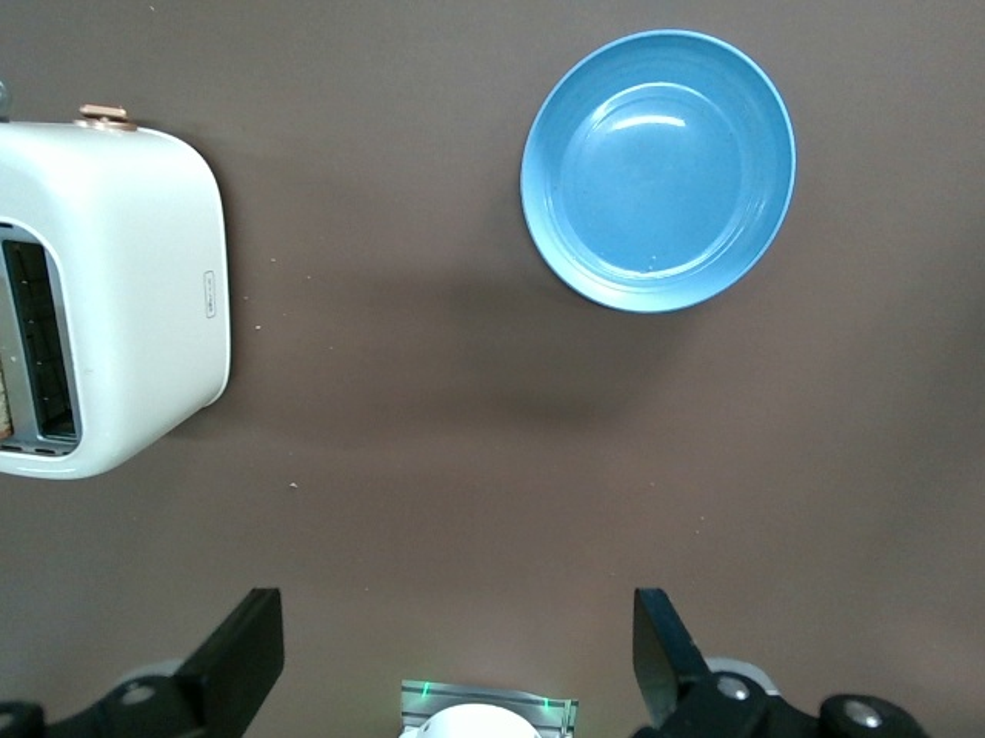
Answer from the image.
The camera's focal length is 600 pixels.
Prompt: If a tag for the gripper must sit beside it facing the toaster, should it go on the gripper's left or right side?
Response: left

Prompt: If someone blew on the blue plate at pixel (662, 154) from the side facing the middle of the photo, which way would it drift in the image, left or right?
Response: right

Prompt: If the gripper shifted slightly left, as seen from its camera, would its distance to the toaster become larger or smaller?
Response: smaller

